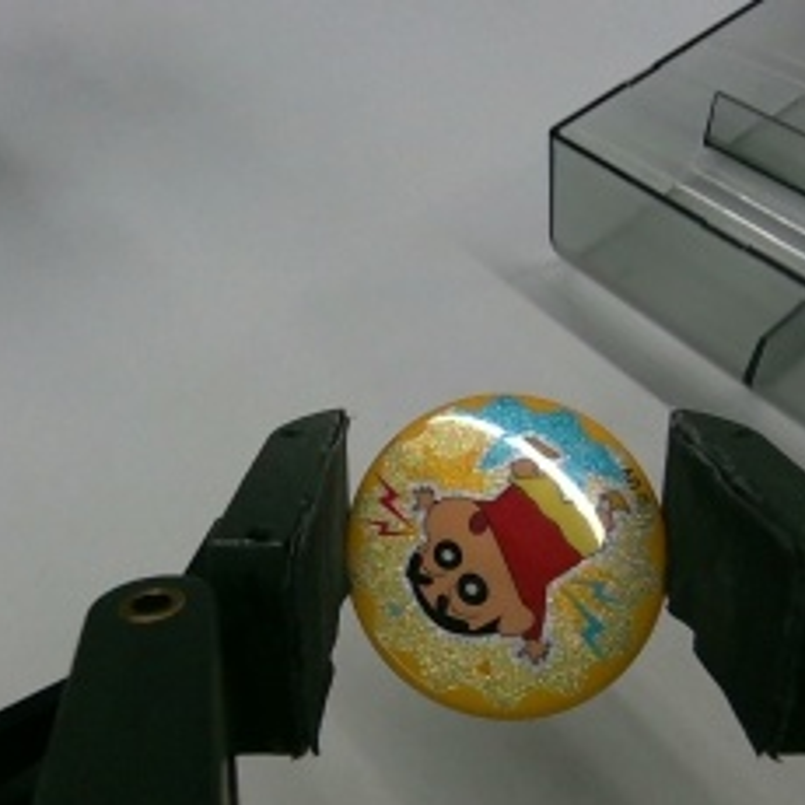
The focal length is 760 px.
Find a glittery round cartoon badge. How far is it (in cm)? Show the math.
Pixel: (505, 526)
Opposite edges: (507, 397), (507, 715)
Apparent span = 715 - 397 = 318 px
Physical span ≈ 3.8 cm
Distance from the camera = focal length × physical span / apparent span = 760 × 3.8 / 318 = 9.1 cm
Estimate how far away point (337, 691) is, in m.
0.146
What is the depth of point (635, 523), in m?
0.091
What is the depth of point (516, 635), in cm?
8.7
